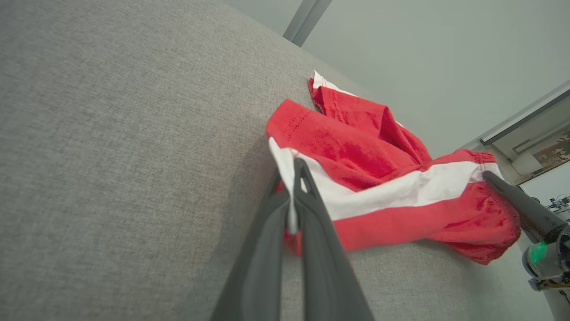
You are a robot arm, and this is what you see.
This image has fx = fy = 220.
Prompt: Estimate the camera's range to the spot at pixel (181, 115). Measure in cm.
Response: Roughly 14.4 centimetres

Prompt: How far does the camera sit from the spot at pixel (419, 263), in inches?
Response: Roughly 7.7 inches

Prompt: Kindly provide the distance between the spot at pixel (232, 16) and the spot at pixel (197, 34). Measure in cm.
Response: Roughly 9.9 centimetres

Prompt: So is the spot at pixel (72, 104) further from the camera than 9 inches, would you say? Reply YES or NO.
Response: NO

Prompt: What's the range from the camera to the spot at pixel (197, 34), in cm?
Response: Roughly 20.5 centimetres

